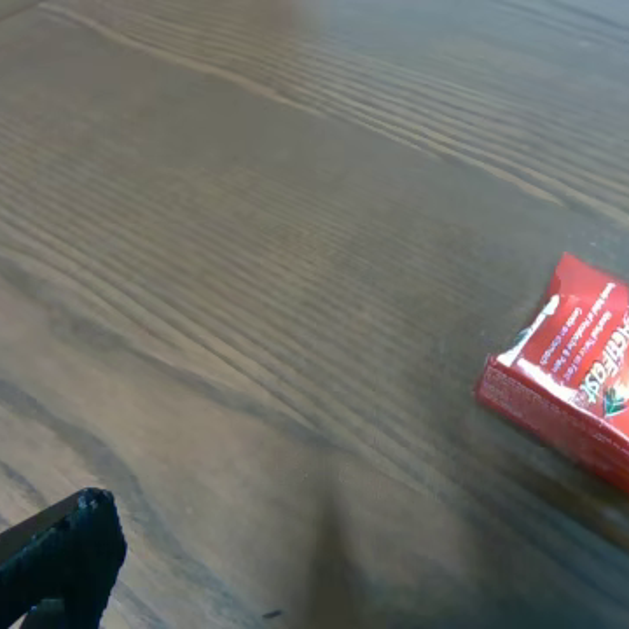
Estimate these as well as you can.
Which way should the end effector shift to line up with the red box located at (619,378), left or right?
Should be right.
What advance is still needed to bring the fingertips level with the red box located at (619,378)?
102 millimeters in the pointing direction.
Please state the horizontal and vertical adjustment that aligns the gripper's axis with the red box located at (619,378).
It's 88 millimeters to the right and 37 millimeters down.
